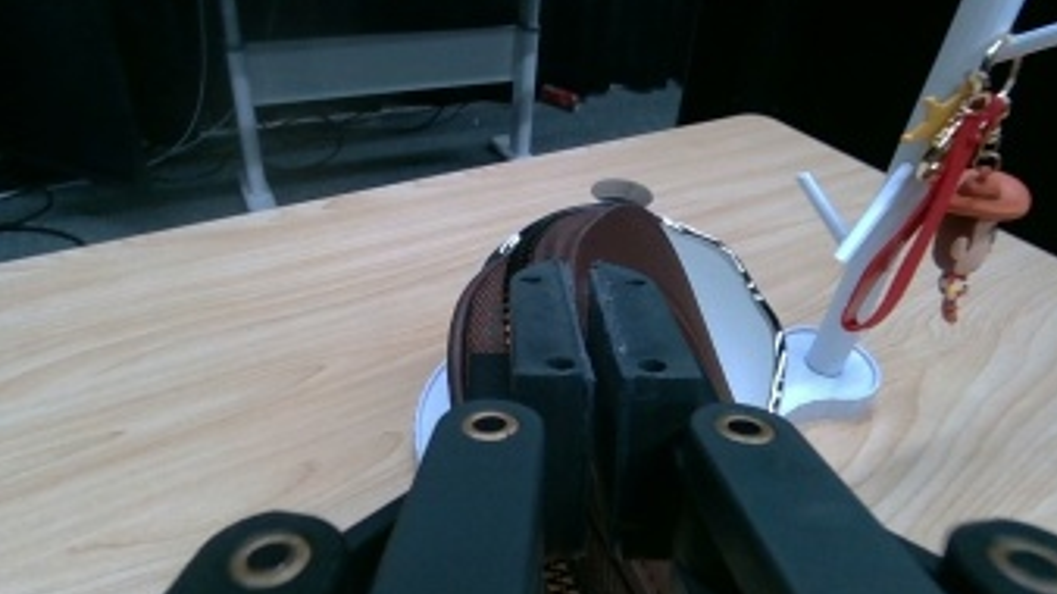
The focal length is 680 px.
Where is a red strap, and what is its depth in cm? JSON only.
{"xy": [980, 117], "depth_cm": 26.7}
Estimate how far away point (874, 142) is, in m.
1.055
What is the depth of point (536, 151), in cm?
222.9
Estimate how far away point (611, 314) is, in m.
0.093
